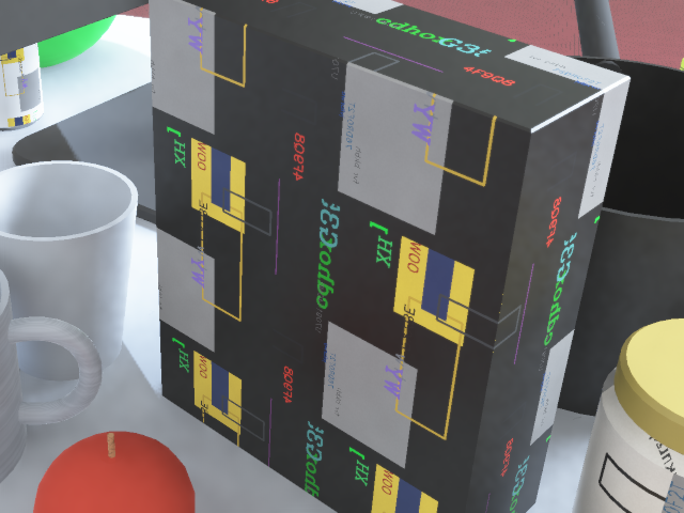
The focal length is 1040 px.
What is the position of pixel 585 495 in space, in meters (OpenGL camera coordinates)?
(0.095, -0.094, -0.407)

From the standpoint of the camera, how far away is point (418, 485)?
0.407 metres

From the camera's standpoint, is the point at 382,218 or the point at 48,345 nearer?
the point at 382,218

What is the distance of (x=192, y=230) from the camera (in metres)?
0.441

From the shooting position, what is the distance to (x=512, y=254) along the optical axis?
33.6 centimetres

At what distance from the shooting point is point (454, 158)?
1.099 ft

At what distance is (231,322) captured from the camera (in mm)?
448

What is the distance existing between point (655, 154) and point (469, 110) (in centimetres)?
35.0

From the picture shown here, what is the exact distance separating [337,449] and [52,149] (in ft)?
1.204

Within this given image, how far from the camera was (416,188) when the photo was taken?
1.150 ft

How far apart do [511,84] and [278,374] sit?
0.546 feet

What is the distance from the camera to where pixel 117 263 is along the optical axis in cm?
48.9

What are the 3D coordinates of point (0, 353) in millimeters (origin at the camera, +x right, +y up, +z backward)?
(-141, -40, -429)

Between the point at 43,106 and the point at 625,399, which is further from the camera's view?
the point at 43,106

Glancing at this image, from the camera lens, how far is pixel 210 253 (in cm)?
43.9

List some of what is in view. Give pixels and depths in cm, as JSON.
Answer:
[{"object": "mug", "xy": [11, 384], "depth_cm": 44.4}, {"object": "cup", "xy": [71, 263], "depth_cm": 46.9}]

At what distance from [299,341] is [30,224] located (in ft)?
0.599

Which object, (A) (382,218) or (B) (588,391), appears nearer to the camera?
(A) (382,218)
